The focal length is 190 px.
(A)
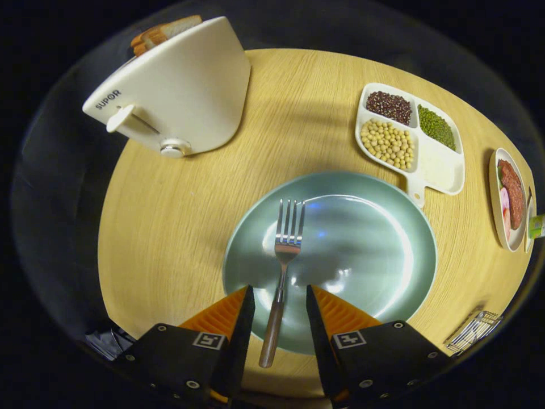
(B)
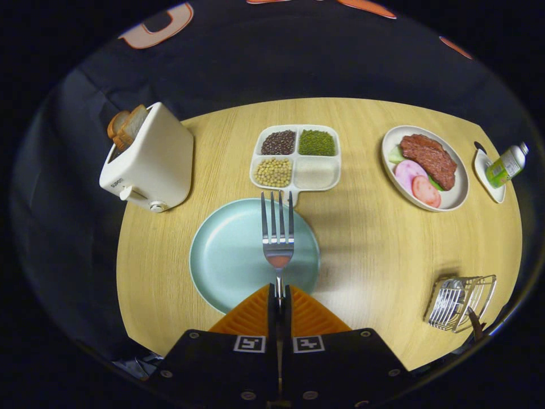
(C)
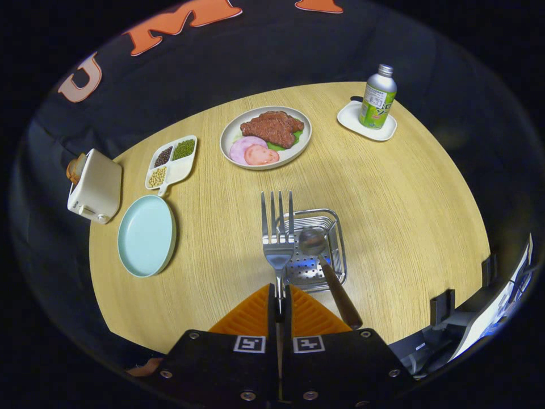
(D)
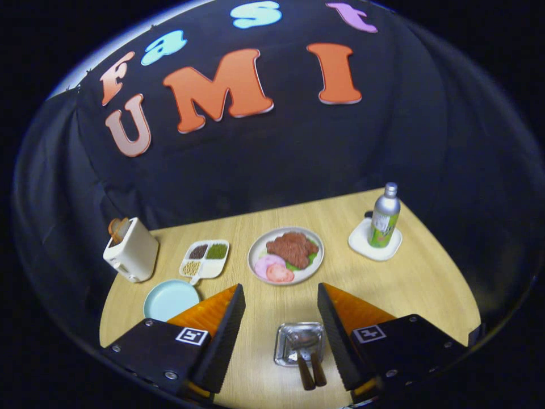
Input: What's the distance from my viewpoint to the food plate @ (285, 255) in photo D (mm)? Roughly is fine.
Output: 460 millimetres
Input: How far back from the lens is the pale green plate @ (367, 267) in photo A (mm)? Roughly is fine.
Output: 159 millimetres
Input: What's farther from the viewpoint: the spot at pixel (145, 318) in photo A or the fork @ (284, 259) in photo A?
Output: the spot at pixel (145, 318) in photo A
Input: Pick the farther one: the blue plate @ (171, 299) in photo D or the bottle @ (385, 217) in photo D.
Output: the blue plate
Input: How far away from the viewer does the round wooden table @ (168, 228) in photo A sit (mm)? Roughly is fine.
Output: 219 millimetres
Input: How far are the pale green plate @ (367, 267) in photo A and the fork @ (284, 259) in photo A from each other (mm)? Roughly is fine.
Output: 85 millimetres
